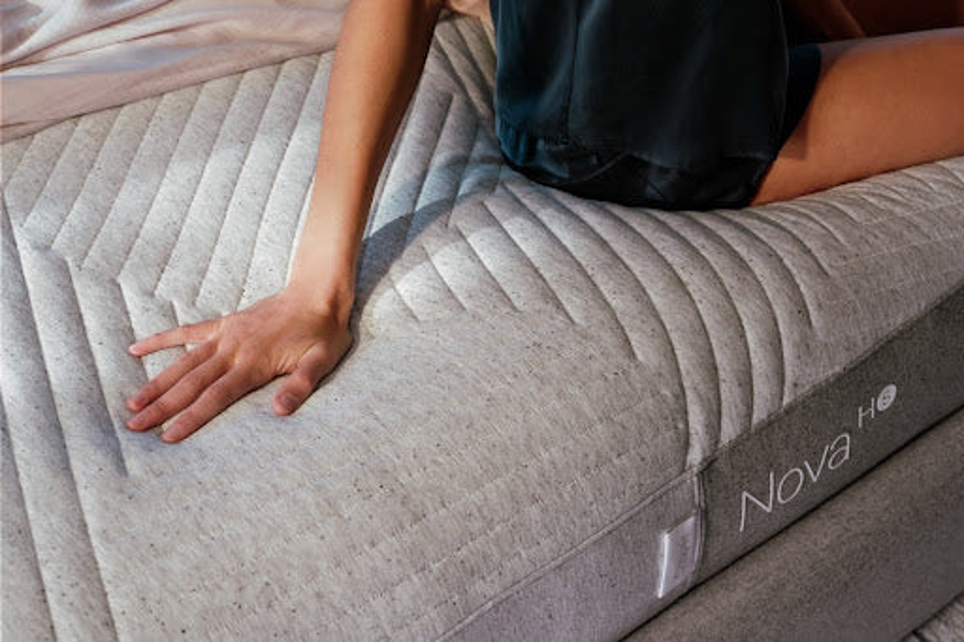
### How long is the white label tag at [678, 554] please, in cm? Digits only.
6

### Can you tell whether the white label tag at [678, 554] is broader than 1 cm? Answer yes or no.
yes

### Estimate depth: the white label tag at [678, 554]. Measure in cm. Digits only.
120

